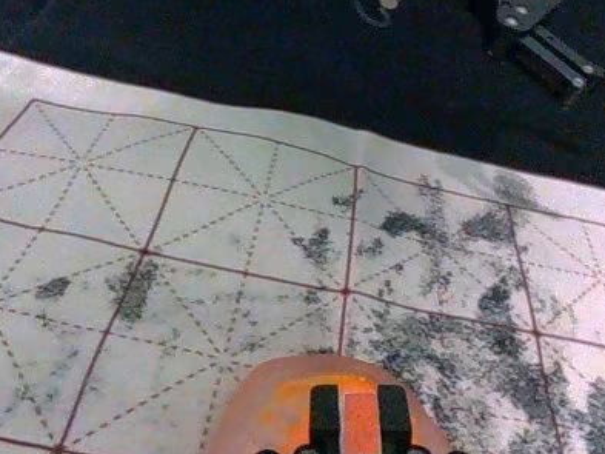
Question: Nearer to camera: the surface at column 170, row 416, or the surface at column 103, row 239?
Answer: the surface at column 170, row 416

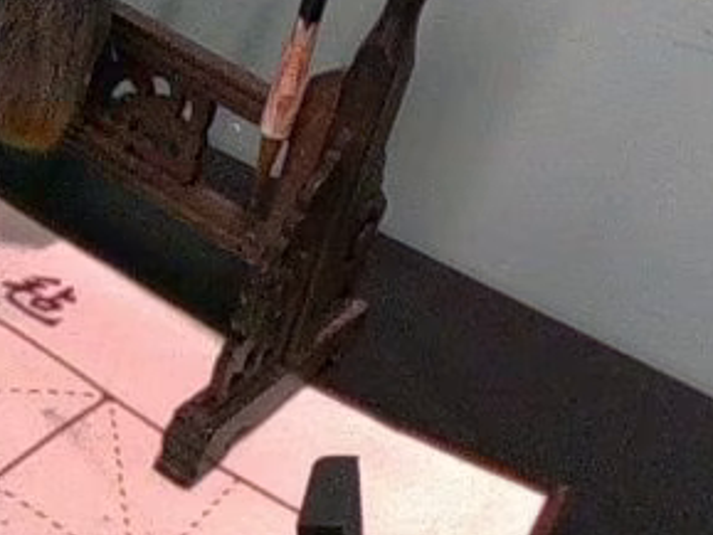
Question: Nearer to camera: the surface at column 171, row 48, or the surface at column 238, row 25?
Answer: the surface at column 171, row 48

